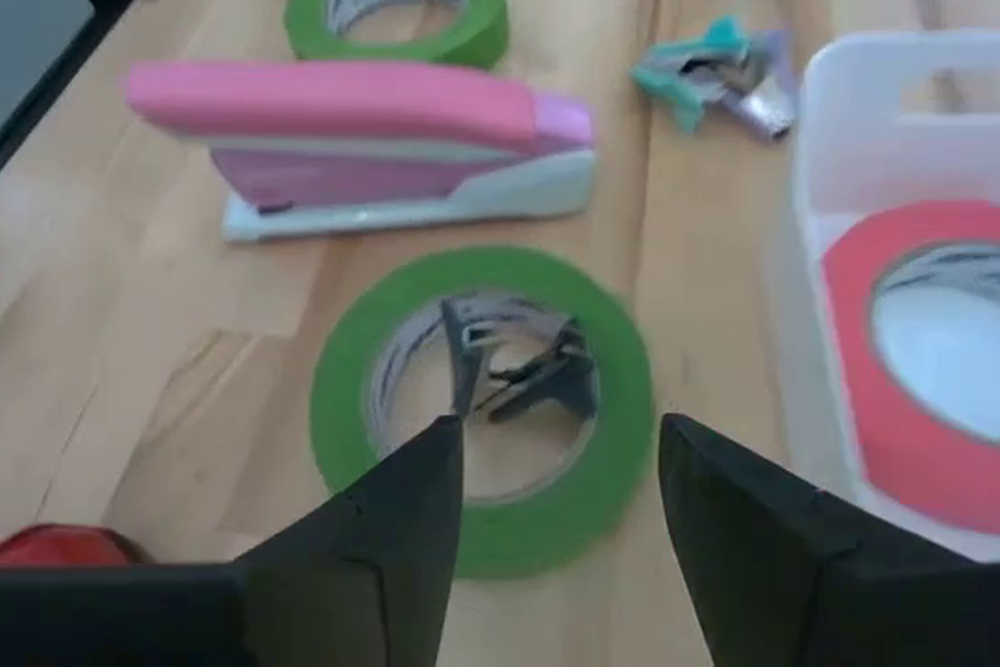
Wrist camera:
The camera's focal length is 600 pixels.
Q: A scan reads the image's pixels row by row starting from the bottom. Which does it reach first, the green tape roll seen at (528, 534) or the pink stapler seen at (360, 147)?
a) the green tape roll
b) the pink stapler
A: a
Q: Suppose the image were accidentally flipped horizontally. Would the green tape roll seen at (528, 534) then show up to the right or left of the pink stapler seen at (360, 147)?
a) right
b) left
A: b
Q: Sweeping the green tape roll seen at (528, 534) away from the pink stapler seen at (360, 147) means moving it which way in the image, right or left?
a) left
b) right
A: b
